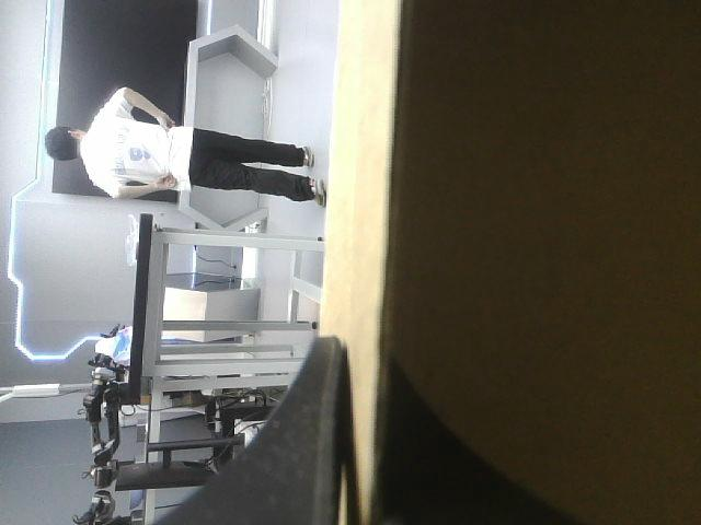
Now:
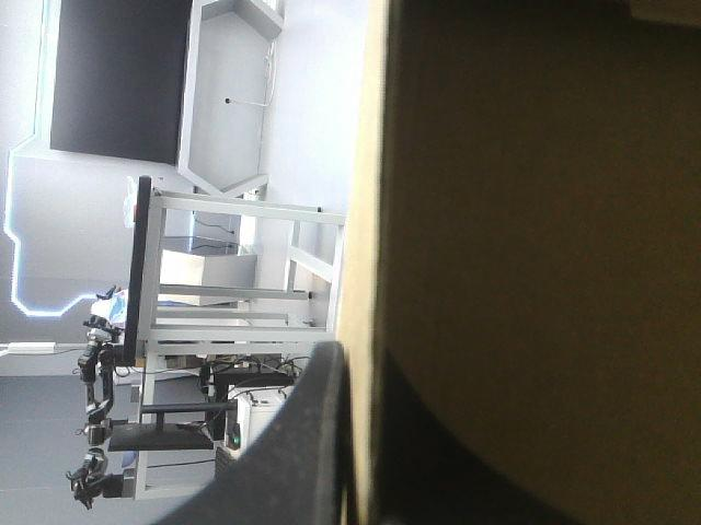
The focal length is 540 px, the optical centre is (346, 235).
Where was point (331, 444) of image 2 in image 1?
on the gripper
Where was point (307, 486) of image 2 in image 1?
on the gripper
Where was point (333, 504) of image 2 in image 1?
on the gripper
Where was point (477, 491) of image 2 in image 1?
on the gripper
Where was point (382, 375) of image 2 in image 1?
on the gripper
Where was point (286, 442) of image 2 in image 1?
on the gripper
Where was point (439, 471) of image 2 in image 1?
on the gripper
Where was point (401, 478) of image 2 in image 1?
on the gripper
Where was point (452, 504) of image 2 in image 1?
on the gripper
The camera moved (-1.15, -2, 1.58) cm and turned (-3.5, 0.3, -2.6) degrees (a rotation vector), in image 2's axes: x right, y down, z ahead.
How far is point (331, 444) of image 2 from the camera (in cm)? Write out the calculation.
In image 1: it moves with the camera, so can't triangulate
Estimated depth ≈ 7.8 cm
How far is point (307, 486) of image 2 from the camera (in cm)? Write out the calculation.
In image 1: it moves with the camera, so can't triangulate
Estimated depth ≈ 6.6 cm
